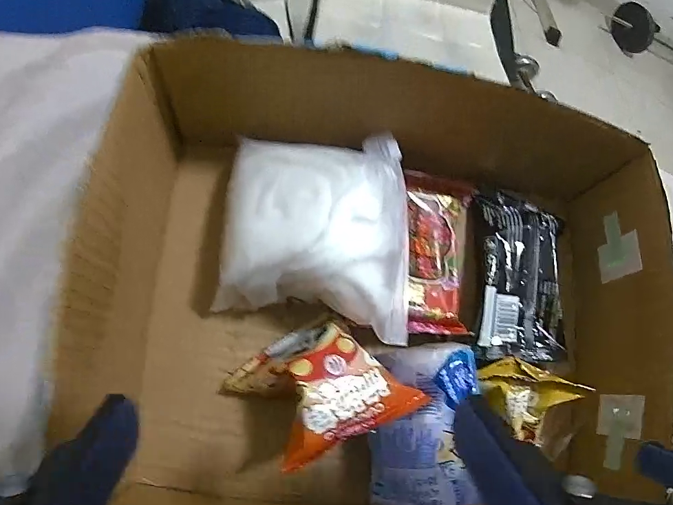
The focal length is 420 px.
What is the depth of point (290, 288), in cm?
22.9
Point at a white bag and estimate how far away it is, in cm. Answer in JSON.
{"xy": [304, 222], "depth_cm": 21.7}
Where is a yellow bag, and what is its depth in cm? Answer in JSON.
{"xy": [531, 396], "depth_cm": 21.4}
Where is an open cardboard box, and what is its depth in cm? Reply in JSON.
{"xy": [125, 292], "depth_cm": 22.3}
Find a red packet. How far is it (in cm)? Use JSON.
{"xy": [434, 258], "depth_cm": 25.8}
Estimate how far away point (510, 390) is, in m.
0.214
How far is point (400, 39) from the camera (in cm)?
73.1
